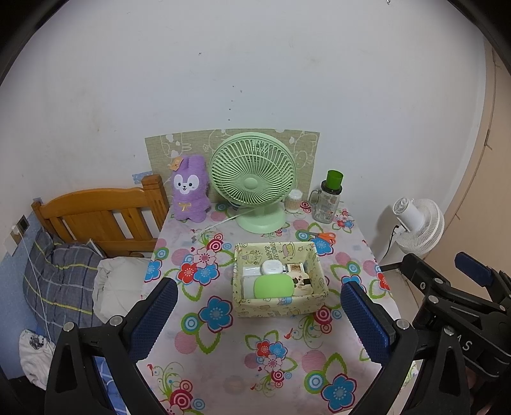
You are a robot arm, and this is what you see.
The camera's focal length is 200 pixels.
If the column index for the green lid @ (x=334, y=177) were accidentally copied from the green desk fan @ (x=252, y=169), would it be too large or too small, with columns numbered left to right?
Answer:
too small
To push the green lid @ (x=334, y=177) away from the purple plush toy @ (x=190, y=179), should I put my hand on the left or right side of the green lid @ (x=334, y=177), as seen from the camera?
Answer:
left
